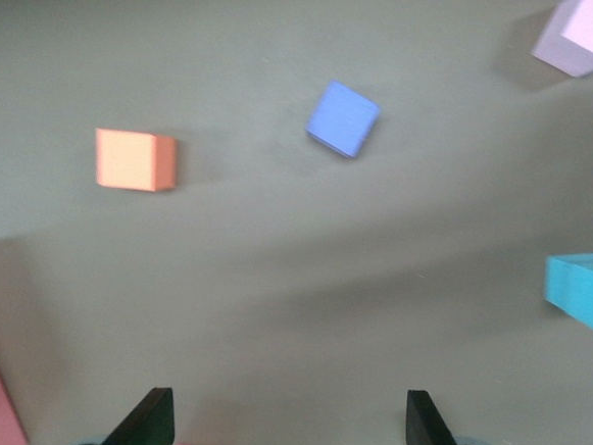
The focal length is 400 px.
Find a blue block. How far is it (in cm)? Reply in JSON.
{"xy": [341, 121], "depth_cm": 41.2}
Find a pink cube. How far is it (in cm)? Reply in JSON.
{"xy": [586, 35], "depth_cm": 39.5}
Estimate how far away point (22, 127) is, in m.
0.47
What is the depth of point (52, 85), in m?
0.47
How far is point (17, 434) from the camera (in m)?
0.55
